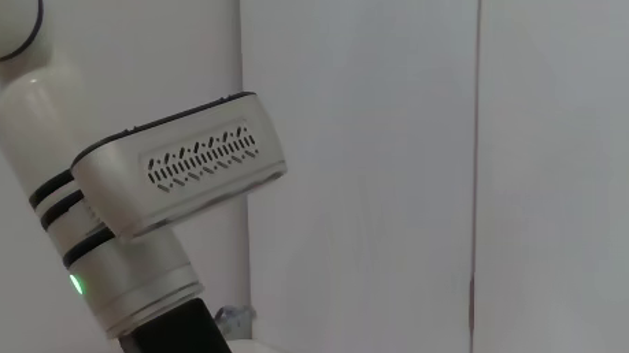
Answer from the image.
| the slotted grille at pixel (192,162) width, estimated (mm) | 20 |
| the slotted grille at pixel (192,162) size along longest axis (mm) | 60 |
